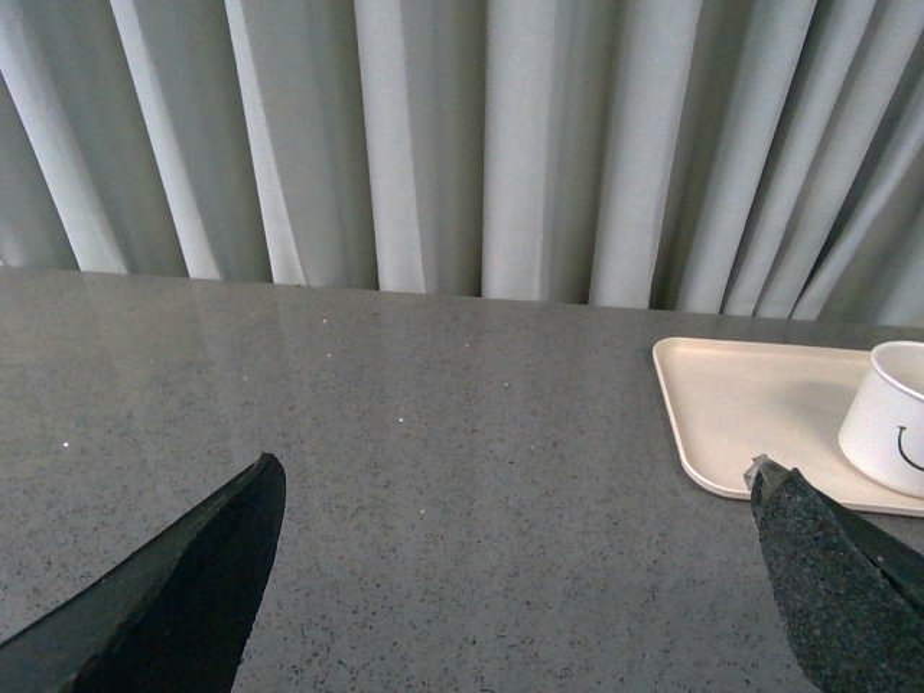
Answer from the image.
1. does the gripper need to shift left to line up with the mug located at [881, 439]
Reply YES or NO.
NO
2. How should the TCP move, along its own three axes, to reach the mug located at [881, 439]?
right 29.4 cm, down 18.8 cm, forward 24.7 cm
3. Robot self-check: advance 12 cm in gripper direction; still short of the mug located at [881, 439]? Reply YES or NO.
YES
